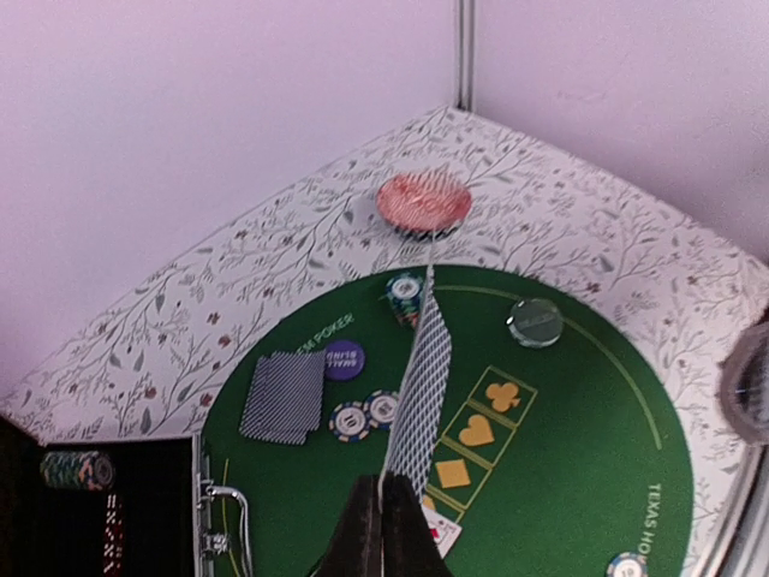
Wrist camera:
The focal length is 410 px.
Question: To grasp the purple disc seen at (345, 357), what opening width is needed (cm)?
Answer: About 3.9 cm.

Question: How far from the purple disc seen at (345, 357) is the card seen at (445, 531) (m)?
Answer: About 0.195 m.

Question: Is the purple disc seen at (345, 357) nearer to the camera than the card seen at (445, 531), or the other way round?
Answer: The card.

